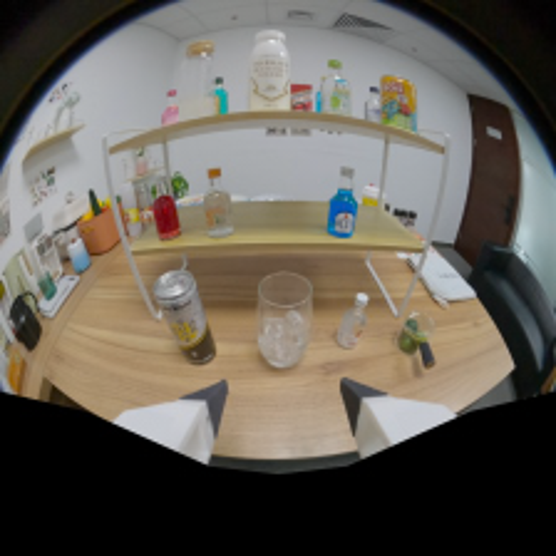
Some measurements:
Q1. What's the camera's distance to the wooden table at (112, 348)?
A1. 0.305 m.

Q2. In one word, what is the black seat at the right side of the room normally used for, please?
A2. Sitting

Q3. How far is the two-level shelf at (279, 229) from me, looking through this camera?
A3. 0.318 m.

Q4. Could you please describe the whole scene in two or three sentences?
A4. A wooden table in a white-walled room holds a white-framed shelf unit with various bottles arranged on its two levels. In front of it are a can, a clear glass with ice-like pieces inside, a small clear bottle and a small container with something green in it. Two gripper jaws reach in from the bottom, and a dark brown door and a black seat are visible on the right.

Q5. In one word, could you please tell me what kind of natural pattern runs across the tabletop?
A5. Woodgrain

